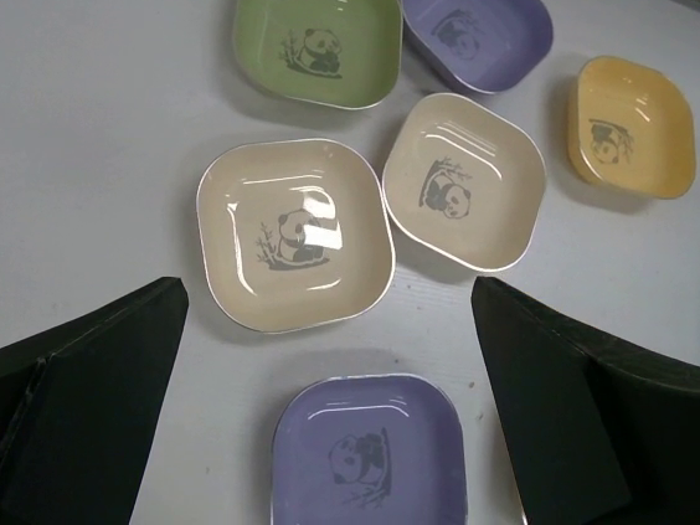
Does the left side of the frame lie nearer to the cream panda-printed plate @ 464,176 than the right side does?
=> no
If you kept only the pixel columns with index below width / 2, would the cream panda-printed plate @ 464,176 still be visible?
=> no
